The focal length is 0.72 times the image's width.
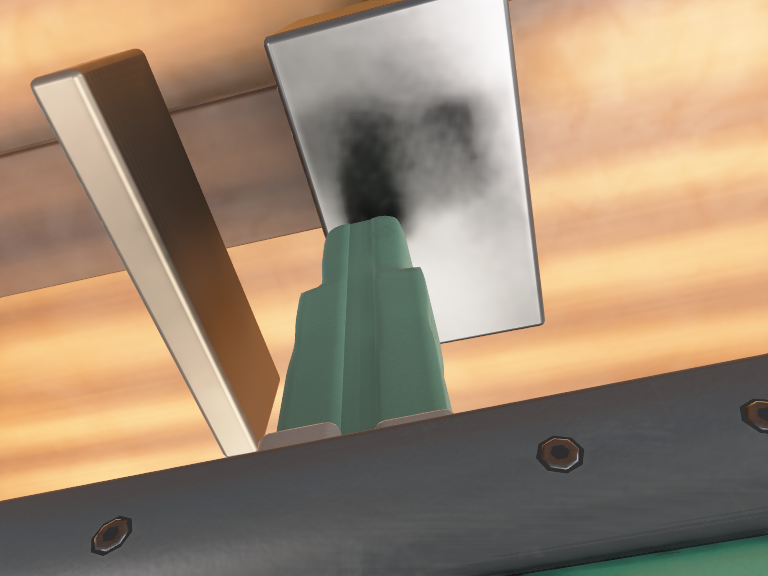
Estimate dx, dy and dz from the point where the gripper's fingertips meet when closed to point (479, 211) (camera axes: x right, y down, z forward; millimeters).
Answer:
(31, -12, 5)

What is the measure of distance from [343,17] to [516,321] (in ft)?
0.328

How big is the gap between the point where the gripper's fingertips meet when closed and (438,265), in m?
0.024

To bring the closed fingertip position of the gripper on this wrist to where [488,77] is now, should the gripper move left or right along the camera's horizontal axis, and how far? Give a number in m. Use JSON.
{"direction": "right", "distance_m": 0.030}

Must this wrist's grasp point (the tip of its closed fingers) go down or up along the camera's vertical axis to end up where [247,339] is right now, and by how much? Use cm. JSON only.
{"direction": "down", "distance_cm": 2.5}

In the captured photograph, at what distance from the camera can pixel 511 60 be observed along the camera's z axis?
0.138m

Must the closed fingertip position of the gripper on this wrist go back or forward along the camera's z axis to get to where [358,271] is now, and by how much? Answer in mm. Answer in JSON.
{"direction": "back", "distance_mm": 27}

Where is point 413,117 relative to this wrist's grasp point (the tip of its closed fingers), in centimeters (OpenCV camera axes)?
(1.1, -3.4, -0.8)

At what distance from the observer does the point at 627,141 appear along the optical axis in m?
0.241

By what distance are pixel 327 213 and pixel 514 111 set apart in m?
0.057

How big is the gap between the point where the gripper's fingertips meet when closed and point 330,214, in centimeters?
1.7

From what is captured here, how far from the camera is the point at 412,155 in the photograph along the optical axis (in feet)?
0.491

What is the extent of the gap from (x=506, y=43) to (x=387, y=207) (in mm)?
51

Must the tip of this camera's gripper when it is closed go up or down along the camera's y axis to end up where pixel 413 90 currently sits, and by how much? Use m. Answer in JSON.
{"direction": "up", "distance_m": 0.040}

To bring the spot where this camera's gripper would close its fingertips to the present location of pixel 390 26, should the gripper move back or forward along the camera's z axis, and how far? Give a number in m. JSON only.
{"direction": "back", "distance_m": 0.018}

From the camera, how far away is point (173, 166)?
5.69 inches

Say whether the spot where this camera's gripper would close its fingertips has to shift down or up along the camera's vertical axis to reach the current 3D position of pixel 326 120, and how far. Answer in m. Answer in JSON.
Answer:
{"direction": "up", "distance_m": 0.034}

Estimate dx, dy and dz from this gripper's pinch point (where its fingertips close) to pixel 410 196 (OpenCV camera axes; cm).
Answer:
(1.1, -1.6, 0.3)

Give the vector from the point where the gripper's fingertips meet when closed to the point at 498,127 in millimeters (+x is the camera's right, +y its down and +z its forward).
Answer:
(34, -32, -7)

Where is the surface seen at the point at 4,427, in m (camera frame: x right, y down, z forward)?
(-0.225, 0.083, 0.331)
